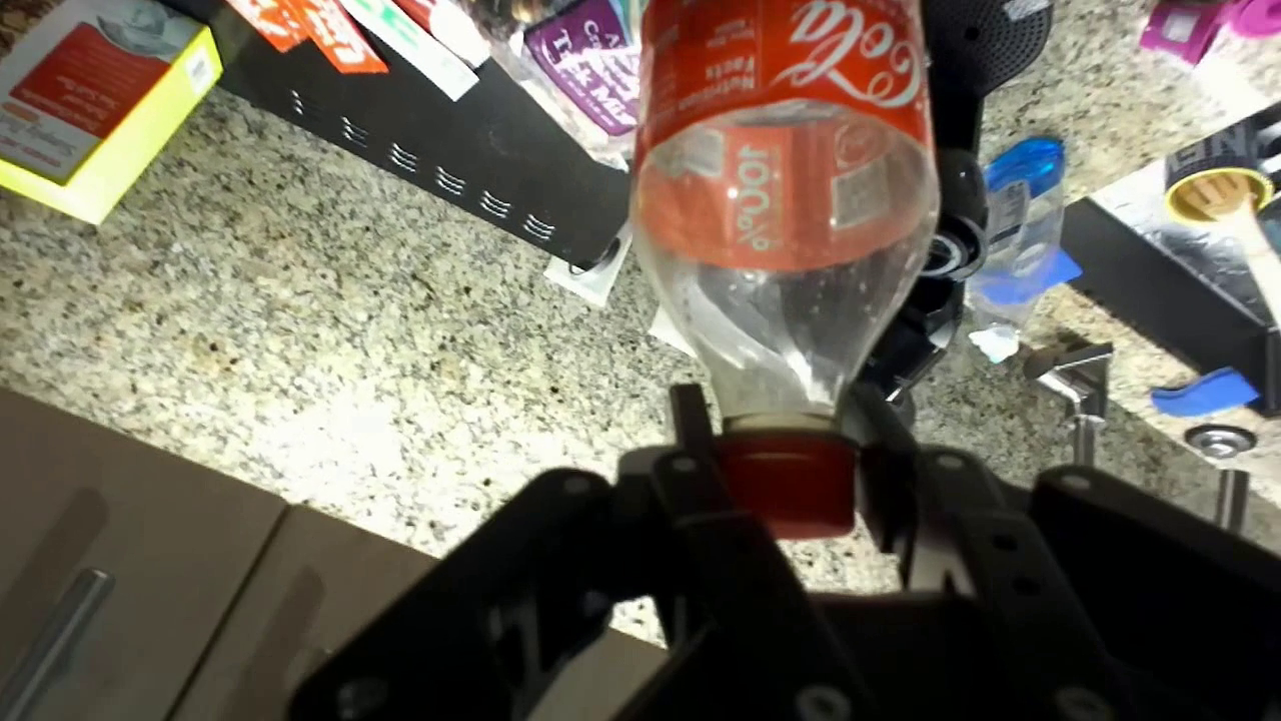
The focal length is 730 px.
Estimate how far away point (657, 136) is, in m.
0.16
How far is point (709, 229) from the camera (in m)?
0.15
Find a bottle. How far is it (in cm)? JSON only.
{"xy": [786, 201], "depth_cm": 14.7}
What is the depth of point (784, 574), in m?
0.09
